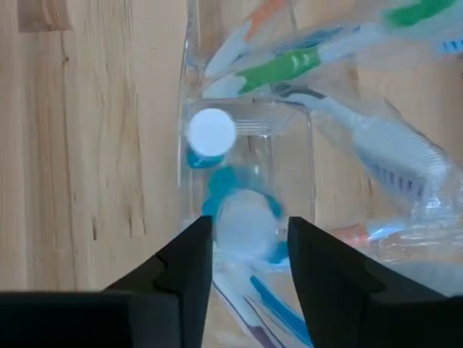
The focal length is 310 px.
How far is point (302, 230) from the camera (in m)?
0.092
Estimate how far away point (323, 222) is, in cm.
23.9
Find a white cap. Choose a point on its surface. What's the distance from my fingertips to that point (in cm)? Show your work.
Where the fingertips would meet: at (251, 228), depth ≈ 10.9 cm
White cap: at (211, 131), depth ≈ 14.4 cm
Forward = object depth − fingertip depth = 14.4 − 10.9 = 3.5 cm
Right of the fingertips ≈ -1.5 cm
Down from the fingertips ≈ -3.8 cm
Total distance = √(forward² + right² + down²) = √(3.5² + (-1.5)² + (-3.8)²) = 5.4 cm
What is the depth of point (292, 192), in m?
0.240
